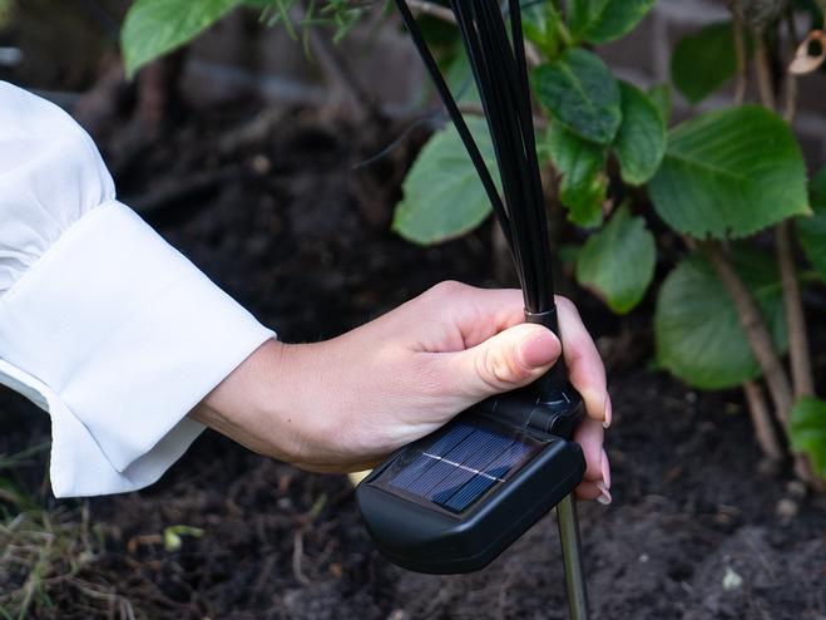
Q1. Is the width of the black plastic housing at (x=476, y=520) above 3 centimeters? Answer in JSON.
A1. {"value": true}

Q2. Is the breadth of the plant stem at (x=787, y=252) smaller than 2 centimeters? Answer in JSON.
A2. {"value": true}

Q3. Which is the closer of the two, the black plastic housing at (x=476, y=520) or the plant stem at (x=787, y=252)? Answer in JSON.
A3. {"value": "black plastic housing"}

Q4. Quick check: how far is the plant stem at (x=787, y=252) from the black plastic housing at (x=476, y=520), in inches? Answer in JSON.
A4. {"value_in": 15.6}

